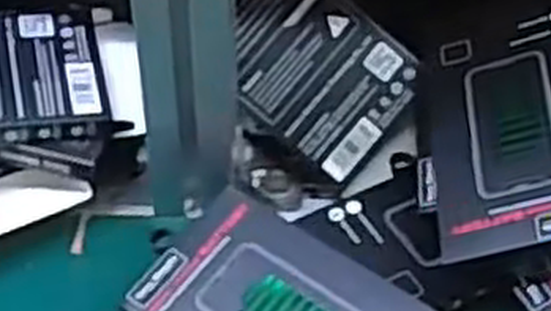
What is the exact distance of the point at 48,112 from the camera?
0.507 m

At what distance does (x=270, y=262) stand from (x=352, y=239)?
4.6cm

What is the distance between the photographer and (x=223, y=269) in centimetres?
48.8

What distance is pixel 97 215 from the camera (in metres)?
0.537

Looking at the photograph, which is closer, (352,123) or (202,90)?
(202,90)

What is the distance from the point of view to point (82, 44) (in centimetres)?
53.7

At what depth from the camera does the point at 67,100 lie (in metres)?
0.513

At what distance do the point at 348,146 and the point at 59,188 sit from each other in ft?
0.463

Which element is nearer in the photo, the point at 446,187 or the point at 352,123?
the point at 446,187

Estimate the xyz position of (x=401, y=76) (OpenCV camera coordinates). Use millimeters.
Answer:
(64, -40, 536)

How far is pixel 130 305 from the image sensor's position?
0.485m

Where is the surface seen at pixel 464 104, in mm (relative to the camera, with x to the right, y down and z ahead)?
(89, -24, 495)

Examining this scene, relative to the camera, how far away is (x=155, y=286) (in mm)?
490

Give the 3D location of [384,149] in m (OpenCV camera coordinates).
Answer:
(0.054, -0.003, 0.532)

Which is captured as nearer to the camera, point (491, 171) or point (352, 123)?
point (491, 171)

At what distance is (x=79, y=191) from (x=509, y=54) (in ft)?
0.708

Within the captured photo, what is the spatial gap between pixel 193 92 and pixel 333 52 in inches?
3.42

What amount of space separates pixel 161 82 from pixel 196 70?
0.017m

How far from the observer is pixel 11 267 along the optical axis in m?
0.505

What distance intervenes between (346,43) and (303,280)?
128mm

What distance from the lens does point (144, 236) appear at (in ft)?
1.694
